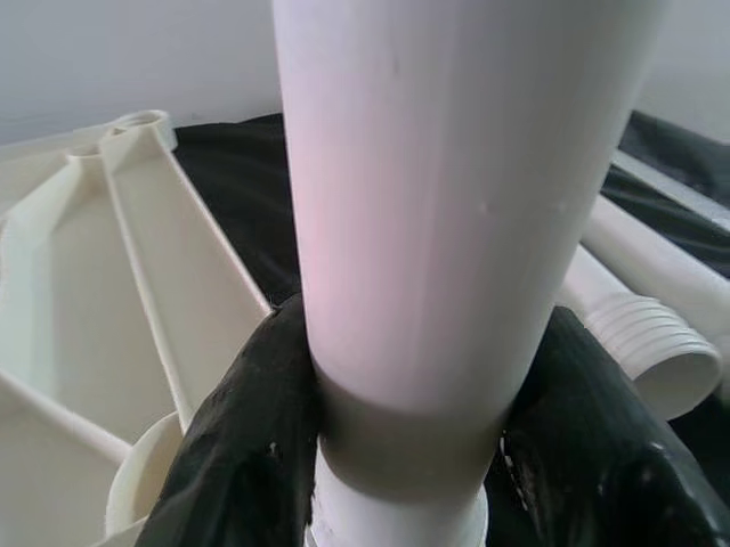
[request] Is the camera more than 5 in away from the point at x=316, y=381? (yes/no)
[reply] No.
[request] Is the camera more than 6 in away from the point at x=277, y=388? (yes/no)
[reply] No.
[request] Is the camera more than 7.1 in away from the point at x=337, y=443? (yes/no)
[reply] No.
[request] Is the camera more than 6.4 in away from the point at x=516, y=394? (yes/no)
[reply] No.
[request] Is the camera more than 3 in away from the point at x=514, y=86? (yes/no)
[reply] No.
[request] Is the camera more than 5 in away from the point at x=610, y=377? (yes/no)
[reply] No.
